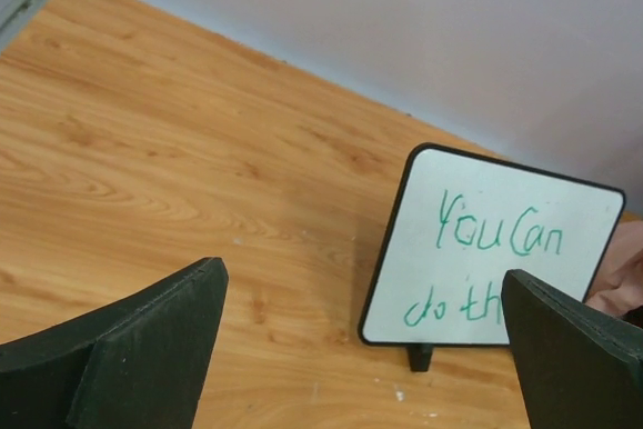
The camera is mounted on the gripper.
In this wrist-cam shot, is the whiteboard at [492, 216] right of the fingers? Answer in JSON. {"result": true}
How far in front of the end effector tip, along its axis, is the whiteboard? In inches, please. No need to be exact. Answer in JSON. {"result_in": 9}
